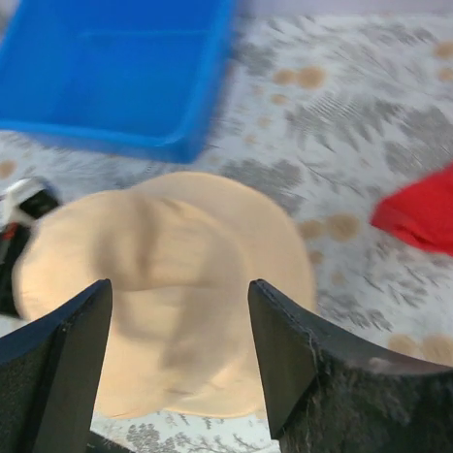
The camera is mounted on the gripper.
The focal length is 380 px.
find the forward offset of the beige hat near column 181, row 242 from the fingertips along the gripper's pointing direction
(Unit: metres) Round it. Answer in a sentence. Along the tool axis, the beige hat near column 181, row 242 sits beyond the tool tip by 0.10 m.
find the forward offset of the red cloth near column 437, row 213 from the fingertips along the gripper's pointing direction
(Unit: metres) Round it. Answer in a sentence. Along the tool axis, the red cloth near column 437, row 213 sits beyond the tool tip by 0.22 m.
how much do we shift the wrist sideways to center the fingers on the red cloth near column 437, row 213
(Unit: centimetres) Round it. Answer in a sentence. With respect to the gripper tips, the lateral displacement of the red cloth near column 437, row 213 is 30 cm to the right.
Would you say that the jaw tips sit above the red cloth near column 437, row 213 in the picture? No.
